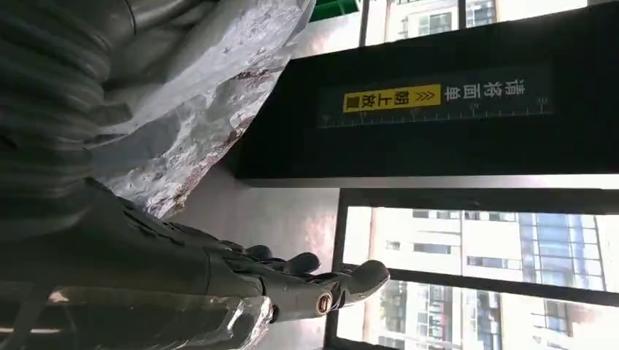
Say how far the spot at pixel (382, 99) is from the black column seen at (438, 124). Answer in inches. Use a full sentence.
A straight line from the spot at pixel (382, 99) to the black column seen at (438, 124) would be 2.4 inches long.
Checking: how far is the spot at pixel (376, 145) from the spot at pixel (314, 179) in inches? Use a full sentence.
The spot at pixel (376, 145) and the spot at pixel (314, 179) are 2.7 inches apart.
Looking at this photo, what's the depth of the black column seen at (438, 124) in inches? Use a full sentence.
The z-distance from the camera to the black column seen at (438, 124) is 11.2 inches.
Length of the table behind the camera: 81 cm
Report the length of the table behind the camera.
The table behind the camera is 81 cm long.
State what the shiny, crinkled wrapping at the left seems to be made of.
The wrapping seems to be made of clear plastic.
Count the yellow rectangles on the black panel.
One yellow rectangle
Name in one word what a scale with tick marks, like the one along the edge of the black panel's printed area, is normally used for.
Measuring
